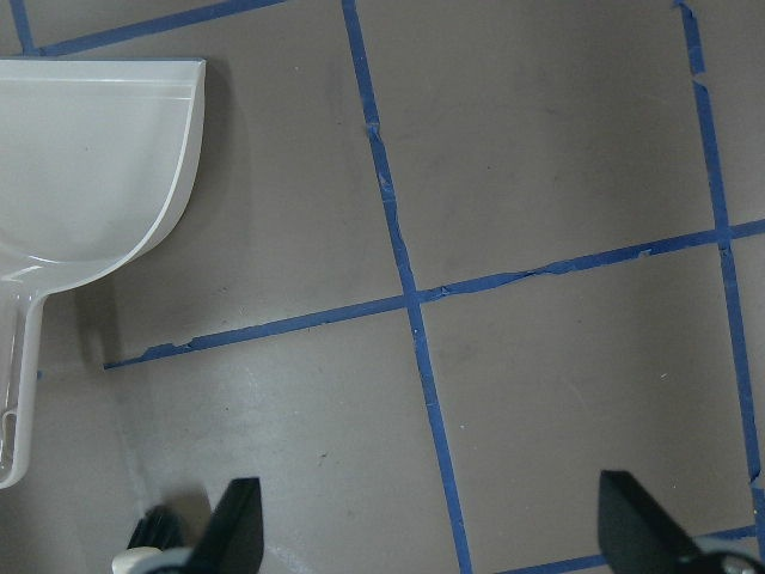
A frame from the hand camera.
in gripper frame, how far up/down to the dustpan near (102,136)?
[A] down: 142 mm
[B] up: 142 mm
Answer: B
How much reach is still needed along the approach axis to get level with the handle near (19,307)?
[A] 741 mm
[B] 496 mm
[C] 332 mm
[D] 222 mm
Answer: D
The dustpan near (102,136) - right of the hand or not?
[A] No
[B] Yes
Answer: A
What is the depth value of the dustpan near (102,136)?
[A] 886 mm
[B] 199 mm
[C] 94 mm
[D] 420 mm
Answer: D
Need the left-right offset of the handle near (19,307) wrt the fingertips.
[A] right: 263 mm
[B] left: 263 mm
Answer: B
